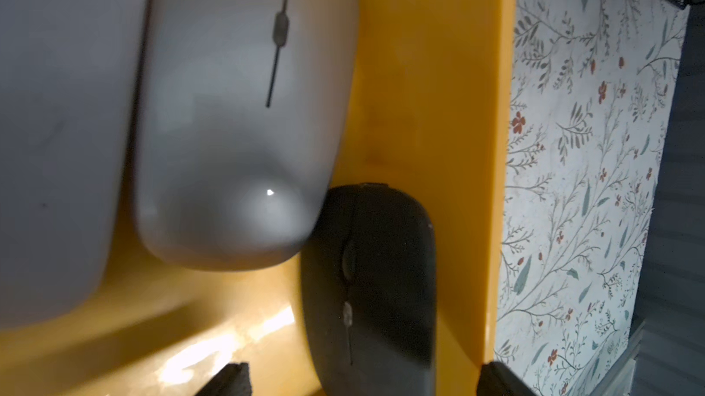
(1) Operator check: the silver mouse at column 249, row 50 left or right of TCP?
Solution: Left!
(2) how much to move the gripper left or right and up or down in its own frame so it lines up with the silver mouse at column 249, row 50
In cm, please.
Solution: It's 3 cm left and 9 cm up in the gripper's frame.
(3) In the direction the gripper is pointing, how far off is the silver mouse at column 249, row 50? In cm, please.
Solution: 2 cm ahead.
